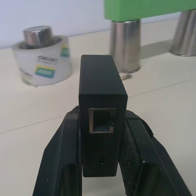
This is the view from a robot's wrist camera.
For the small black box at [101, 96], the width is two centimetres.
Judging from the image, the small black box at [101, 96] is about seven centimetres long.
The depth of the small black box at [101, 96] is seven centimetres.
